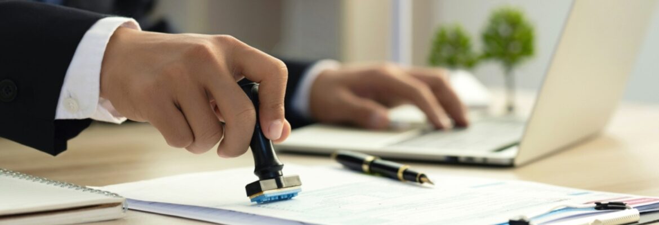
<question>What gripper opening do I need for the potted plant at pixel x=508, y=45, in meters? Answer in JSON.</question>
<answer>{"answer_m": 0.08}</answer>
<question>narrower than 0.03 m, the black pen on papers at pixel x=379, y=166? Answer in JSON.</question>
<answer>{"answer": true}</answer>
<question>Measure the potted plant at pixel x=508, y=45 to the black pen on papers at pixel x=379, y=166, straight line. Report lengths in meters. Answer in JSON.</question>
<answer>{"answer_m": 0.82}</answer>
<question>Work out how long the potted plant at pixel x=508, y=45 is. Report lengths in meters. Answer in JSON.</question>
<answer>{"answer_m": 0.17}</answer>
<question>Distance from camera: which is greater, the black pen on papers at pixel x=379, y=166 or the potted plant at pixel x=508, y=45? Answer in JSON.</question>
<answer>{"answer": "potted plant"}</answer>
